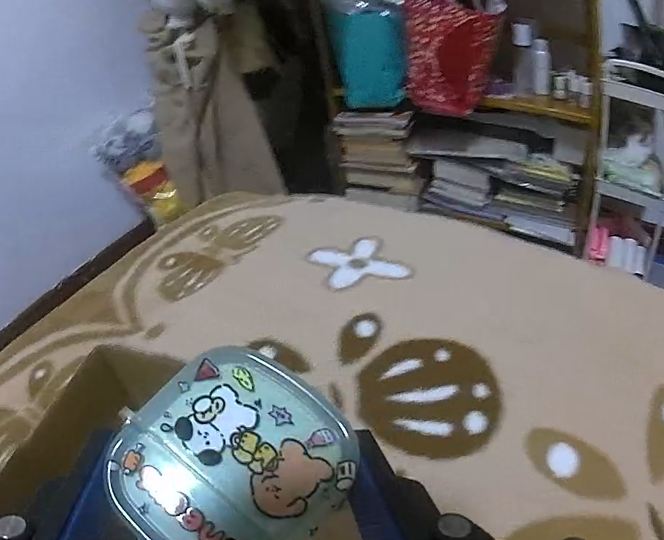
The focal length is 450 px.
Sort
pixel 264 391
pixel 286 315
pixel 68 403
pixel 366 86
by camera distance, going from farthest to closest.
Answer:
pixel 366 86
pixel 286 315
pixel 68 403
pixel 264 391

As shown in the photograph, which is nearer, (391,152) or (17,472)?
(17,472)

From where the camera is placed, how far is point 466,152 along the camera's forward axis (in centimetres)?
107.4

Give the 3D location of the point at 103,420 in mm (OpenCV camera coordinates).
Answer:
(-143, 95, 248)

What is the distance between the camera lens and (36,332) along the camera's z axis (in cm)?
45.0

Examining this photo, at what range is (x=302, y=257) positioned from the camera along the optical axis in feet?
1.62

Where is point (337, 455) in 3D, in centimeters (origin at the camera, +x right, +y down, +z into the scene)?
(0.2, 4.4, 10.2)

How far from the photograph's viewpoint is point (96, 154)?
3.573 ft

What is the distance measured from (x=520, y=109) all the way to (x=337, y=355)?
2.822ft

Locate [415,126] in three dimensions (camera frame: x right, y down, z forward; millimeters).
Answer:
(236, -381, 1156)

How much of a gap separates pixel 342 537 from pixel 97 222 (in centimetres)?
125.1

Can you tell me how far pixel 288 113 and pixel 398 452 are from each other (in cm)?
112.3

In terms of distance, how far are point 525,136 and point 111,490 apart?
3.853 feet

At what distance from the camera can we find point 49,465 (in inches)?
7.90

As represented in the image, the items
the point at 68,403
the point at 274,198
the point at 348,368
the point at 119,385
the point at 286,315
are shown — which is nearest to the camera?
the point at 68,403

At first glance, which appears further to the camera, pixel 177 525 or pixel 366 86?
pixel 366 86

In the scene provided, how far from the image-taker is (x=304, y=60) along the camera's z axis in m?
1.19

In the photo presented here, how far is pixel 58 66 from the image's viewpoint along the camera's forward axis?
98.9 cm

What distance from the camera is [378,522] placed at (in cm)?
8.6

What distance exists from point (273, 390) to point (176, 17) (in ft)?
3.60

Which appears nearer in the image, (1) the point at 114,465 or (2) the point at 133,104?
(1) the point at 114,465

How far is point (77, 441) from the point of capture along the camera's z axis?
8.84 inches
